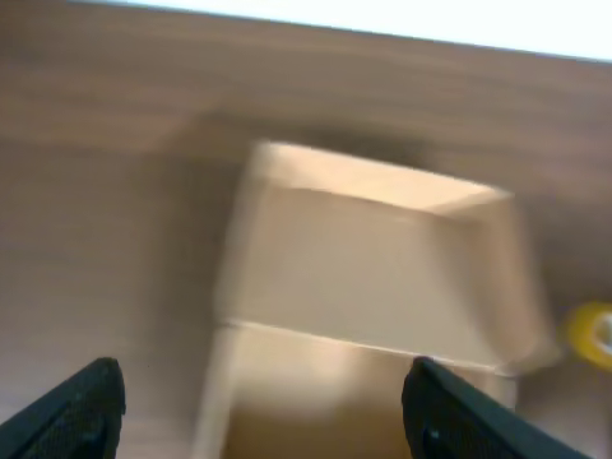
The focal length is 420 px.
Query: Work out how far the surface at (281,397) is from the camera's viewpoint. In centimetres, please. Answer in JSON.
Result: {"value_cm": 36.5}
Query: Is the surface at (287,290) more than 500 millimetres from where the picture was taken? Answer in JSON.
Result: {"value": false}
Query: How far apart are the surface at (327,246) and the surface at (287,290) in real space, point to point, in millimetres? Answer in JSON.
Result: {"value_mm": 50}
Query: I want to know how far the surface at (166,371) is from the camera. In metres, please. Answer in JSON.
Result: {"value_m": 0.355}
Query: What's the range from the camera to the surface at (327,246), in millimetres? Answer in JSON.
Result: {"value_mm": 319}
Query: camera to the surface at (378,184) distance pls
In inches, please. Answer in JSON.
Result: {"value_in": 13.4}
